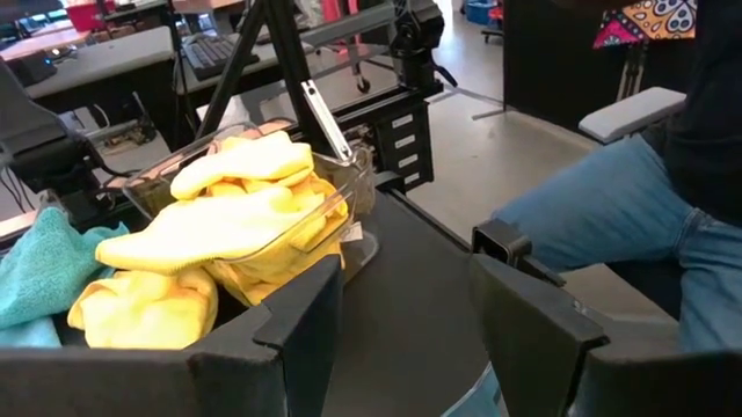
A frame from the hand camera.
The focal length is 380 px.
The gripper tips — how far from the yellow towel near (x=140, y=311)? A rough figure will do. 35 cm from the fingertips.
